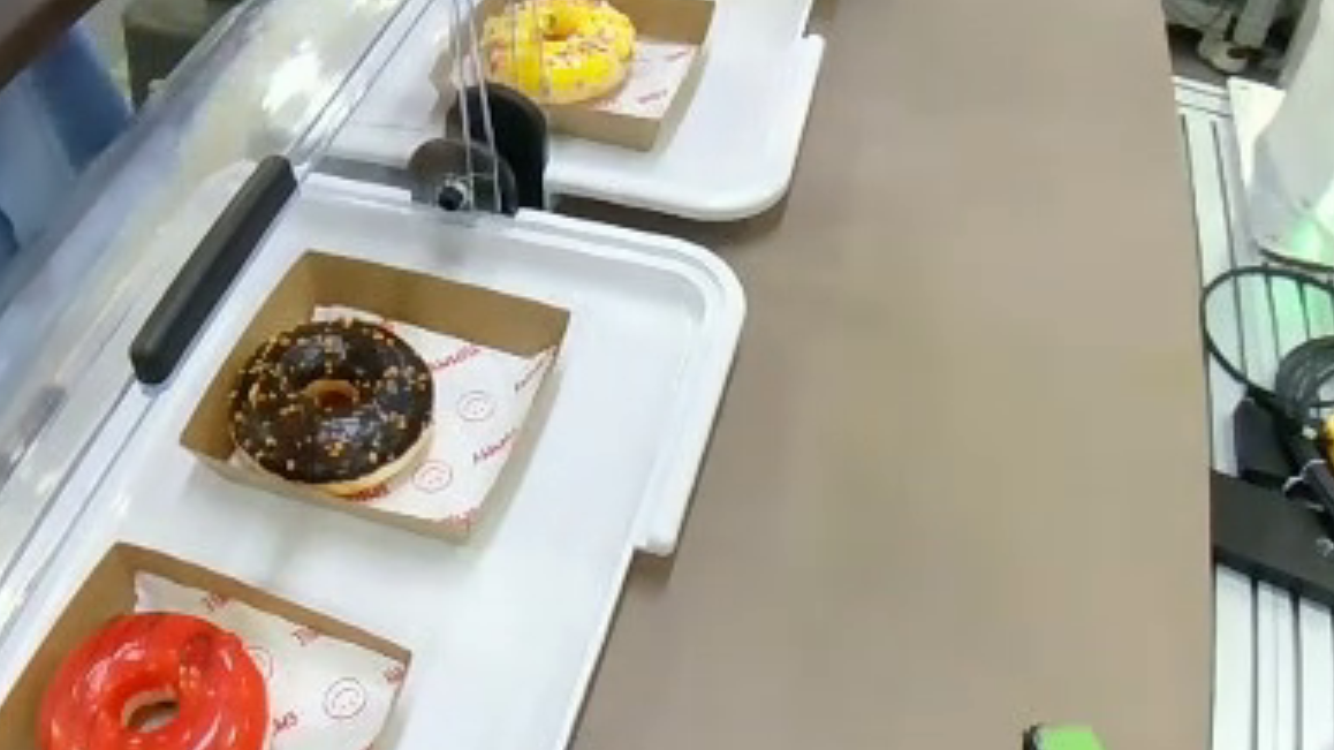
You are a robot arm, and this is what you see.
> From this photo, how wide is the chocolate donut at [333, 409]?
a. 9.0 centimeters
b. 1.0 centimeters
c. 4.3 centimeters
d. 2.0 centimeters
a
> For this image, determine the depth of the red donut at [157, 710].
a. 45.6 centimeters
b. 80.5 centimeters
a
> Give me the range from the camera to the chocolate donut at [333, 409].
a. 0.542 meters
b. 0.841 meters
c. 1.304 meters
a
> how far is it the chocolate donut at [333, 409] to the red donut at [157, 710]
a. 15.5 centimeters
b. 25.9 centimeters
a
